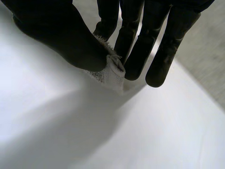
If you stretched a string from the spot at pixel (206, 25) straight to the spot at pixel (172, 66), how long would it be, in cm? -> The distance is about 19.7 cm.
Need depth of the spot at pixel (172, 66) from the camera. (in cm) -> Close to 49.0 cm.
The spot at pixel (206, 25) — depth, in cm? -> 50.1 cm.
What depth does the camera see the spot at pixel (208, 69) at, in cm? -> 54.0 cm from the camera.
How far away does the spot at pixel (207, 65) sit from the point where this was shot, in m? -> The depth is 0.537 m.
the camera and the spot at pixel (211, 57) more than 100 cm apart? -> No.
